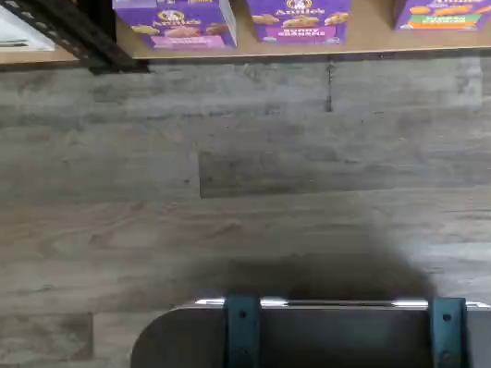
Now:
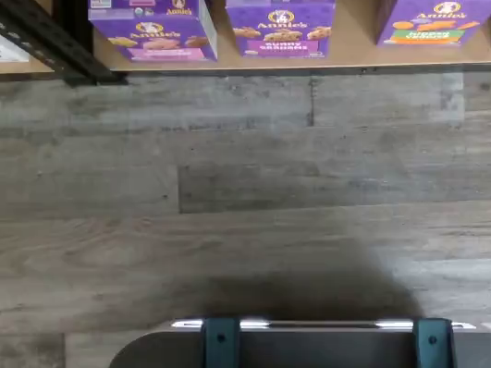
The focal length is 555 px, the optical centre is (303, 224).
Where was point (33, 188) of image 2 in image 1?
[60, 173]
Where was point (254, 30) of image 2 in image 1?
[273, 16]
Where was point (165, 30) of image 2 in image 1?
[186, 18]
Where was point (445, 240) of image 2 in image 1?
[461, 224]
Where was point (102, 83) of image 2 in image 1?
[124, 71]
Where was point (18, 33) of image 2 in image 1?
[45, 23]
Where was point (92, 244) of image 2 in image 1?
[117, 228]
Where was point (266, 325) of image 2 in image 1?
[285, 303]
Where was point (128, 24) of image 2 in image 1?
[150, 12]
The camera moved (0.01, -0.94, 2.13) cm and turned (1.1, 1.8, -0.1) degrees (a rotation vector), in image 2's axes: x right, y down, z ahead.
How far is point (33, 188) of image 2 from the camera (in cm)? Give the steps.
In image 1: (60, 173)
Lens distortion: small
With the camera's turn undone = (60, 173) rotated by (-1.1, -1.8, 0.1) degrees = (39, 183)
Disparity in x = 39 - 33 = 6 px, too small to triangulate
Depth by eye ~ 96.5 cm
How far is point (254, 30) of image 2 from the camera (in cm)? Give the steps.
In image 1: (273, 16)
Lens distortion: small
With the camera's turn undone = (273, 16) rotated by (-1.1, -1.8, 0.1) degrees = (256, 28)
Disparity in x = 256 - 254 = 2 px, too small to triangulate
Depth by eye ~ 78.0 cm
